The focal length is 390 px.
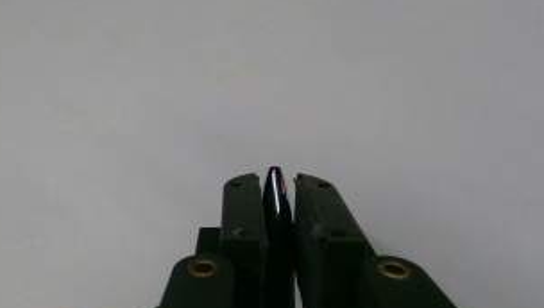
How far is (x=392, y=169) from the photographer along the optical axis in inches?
6.39

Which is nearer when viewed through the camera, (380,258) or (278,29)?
(380,258)

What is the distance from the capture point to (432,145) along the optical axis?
0.550ft

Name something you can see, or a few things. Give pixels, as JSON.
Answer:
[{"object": "pen", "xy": [274, 231]}]

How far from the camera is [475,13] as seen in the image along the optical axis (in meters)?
0.215

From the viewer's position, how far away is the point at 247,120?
0.596 feet

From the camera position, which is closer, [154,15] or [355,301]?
[355,301]

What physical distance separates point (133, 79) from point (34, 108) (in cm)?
5.4

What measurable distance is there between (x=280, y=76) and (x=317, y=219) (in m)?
0.128

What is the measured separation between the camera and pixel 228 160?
169 millimetres

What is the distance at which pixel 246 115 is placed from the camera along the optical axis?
184 millimetres

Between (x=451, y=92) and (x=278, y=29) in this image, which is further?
(x=278, y=29)

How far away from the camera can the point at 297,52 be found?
206mm

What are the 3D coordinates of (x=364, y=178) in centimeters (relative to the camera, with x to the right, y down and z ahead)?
(3.7, 1.0, 16.1)

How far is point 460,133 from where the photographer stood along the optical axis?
171 mm

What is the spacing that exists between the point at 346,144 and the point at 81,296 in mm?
122

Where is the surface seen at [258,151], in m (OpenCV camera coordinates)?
(-0.006, -0.001, 0.171)

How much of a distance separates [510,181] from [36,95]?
0.742 ft
